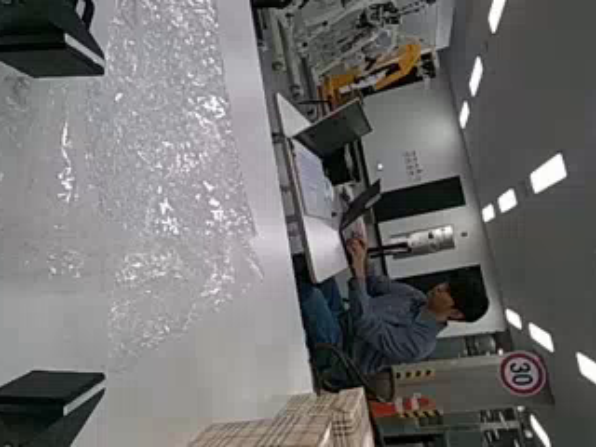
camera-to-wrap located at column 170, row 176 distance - 30.0 cm
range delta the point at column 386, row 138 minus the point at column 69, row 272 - 724.8 cm
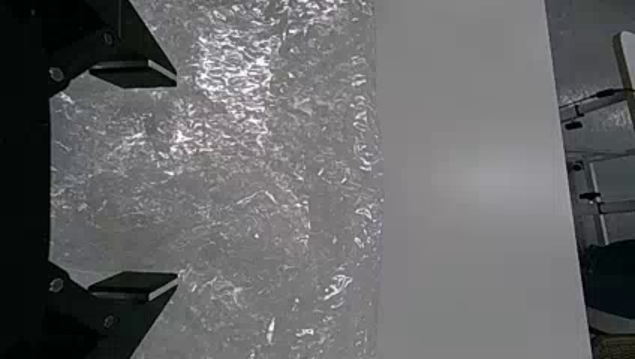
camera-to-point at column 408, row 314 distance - 22.7 cm
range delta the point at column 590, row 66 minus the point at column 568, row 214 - 170.1 cm
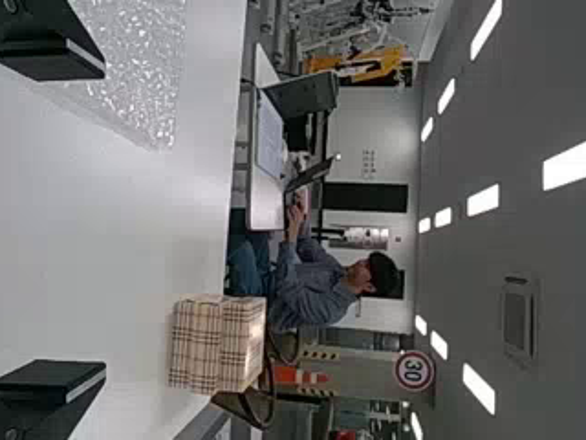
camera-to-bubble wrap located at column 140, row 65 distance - 33.6 cm
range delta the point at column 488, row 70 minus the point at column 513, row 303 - 107.1 cm
